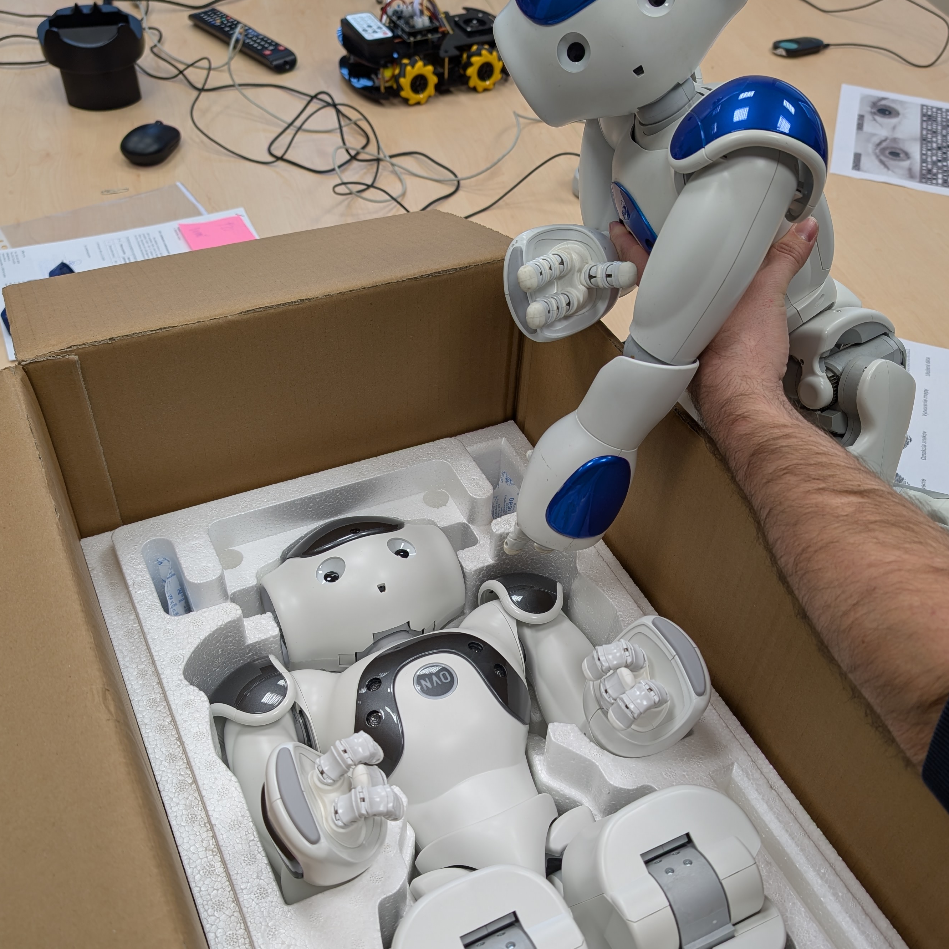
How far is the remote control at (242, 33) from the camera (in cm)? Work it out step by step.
Opposite edges: (194, 12), (294, 68)
Physical span parallel to the image plane ≈ 17.6 cm
Span in pixels = √((294 - 194)² + (68 - 12)²) = 115 px
Focal length ≈ 1010 px
Distance = focal length × physical span / span in pixels = 1010 × 17.6 / 115 = 154.6 cm
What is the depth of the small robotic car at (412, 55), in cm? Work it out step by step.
Opposite edges: (338, 63), (493, 33)
Physical span parallel to the image plane ≈ 22.9 cm
Span in pixels = √((493 - 338)² + (63 - 33)²) = 158 px
Distance = focal length × physical span / span in pixels = 1010 × 22.9 / 158 = 146.4 cm
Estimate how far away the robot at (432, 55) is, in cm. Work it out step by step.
Opposite edges: (339, 65), (493, 34)
Physical span parallel to the image plane ≈ 22.7 cm
Span in pixels = √((493 - 339)² + (65 - 34)²) = 157 px
Distance = focal length × physical span / span in pixels = 1010 × 22.7 / 157 = 146.0 cm
